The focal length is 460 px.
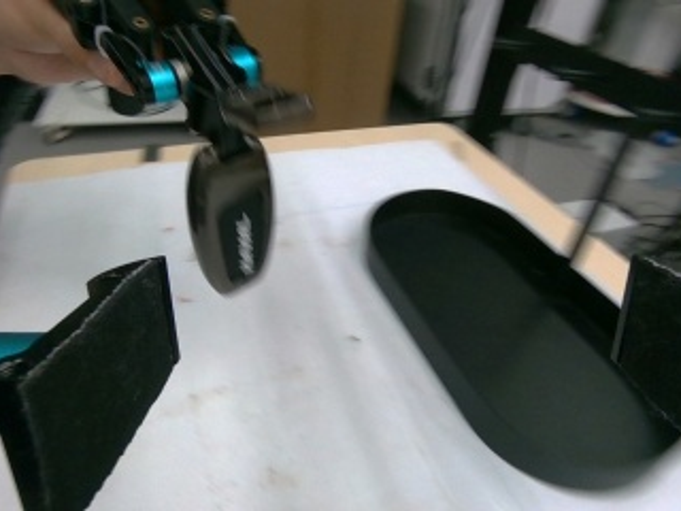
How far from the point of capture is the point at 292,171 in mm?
541

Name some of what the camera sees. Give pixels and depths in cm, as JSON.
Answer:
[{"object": "tray", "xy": [511, 320], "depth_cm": 37.4}, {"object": "fob", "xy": [230, 224], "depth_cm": 20.2}]

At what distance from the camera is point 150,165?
52.7 cm

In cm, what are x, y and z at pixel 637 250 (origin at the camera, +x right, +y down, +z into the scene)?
(103.6, -1.9, 159.5)

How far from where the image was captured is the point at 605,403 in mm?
317

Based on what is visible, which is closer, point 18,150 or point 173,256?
point 173,256

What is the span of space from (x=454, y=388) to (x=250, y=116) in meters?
0.22

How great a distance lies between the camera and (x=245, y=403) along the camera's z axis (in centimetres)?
29.6

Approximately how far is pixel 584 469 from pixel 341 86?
1.98 meters

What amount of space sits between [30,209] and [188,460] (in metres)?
0.32

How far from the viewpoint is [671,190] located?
2014mm

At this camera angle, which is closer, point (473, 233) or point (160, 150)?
point (473, 233)

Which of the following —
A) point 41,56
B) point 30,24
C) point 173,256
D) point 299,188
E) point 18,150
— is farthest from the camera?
point 18,150

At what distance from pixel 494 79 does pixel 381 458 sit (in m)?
1.36

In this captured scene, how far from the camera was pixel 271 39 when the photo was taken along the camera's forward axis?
179.9 centimetres

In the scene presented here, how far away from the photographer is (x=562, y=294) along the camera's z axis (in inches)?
15.42

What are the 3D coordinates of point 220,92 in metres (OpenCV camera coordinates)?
(-0.044, -0.060, 0.171)

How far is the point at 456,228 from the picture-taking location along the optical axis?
1.531 ft
